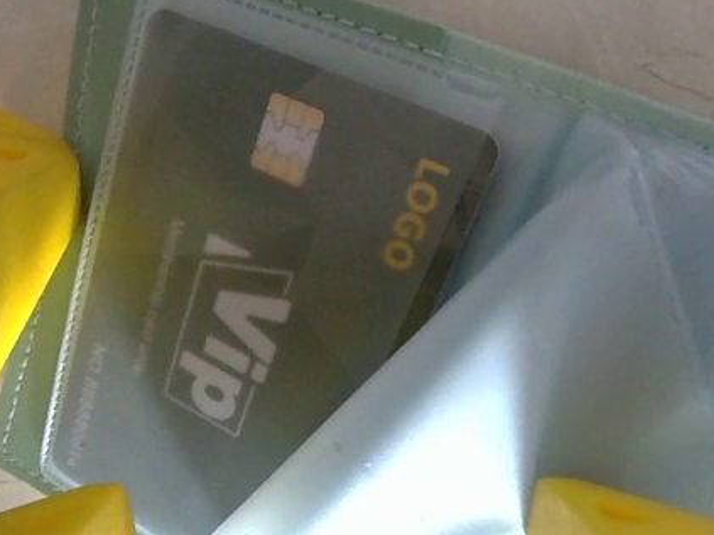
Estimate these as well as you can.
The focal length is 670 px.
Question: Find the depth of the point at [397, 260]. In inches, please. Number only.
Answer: 3.5

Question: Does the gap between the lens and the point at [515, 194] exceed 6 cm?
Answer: yes

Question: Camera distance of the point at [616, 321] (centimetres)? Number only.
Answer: 8.2

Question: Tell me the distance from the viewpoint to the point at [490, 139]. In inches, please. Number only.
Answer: 3.3

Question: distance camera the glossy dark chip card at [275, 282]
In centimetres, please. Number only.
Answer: 9.7

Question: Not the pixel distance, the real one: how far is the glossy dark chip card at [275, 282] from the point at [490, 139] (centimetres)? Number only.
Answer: 3.6

